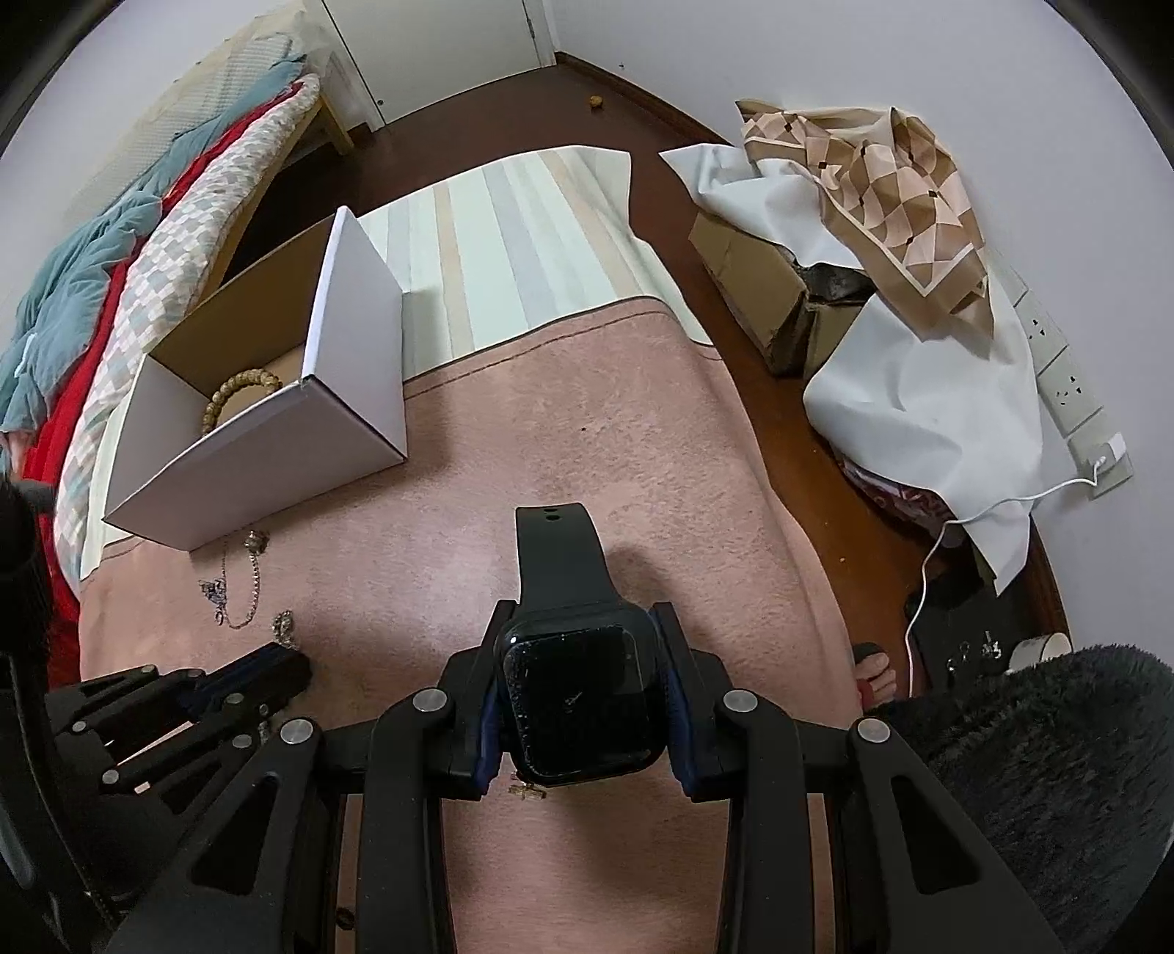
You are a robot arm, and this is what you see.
the black smartwatch width across (inches):
1.3
range to the patterned cloth at (894, 197) (inches):
14.3
range the black smartwatch at (580, 693) to the patterned cloth at (894, 197) (inches):
24.7
distance from camera to the black smartwatch (inches):
3.3
